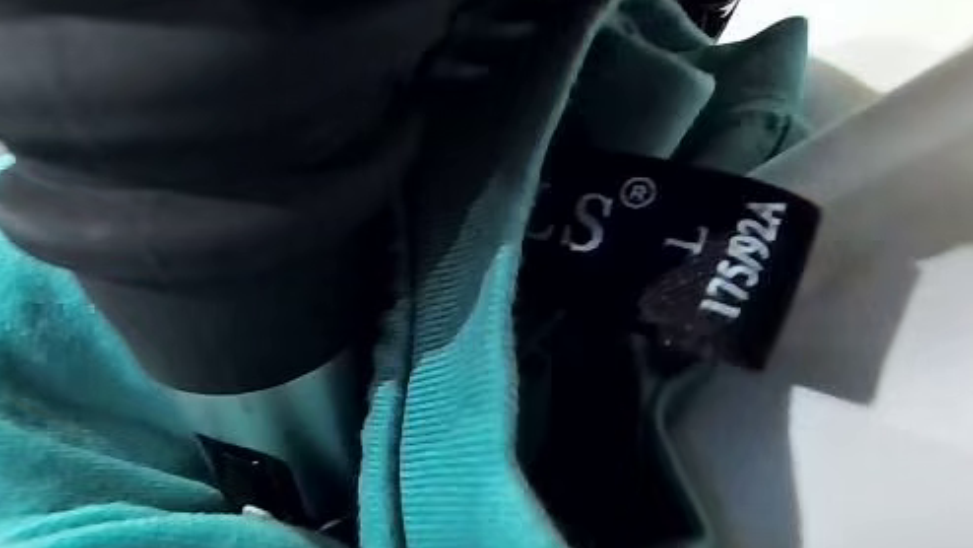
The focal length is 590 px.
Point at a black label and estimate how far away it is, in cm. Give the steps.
Location: (678, 253)
Edges: (637, 330), (691, 167)
Size in pixels = sqrt((691 - 637)**2 + (330 - 167)**2) = 172 px
Real size ~ 2.1 cm
Depth = focal length * real size / size in pixels = 590 * 2.1 / 172 = 7.2 cm
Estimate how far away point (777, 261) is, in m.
0.068
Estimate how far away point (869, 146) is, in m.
0.076
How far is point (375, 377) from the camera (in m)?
0.067
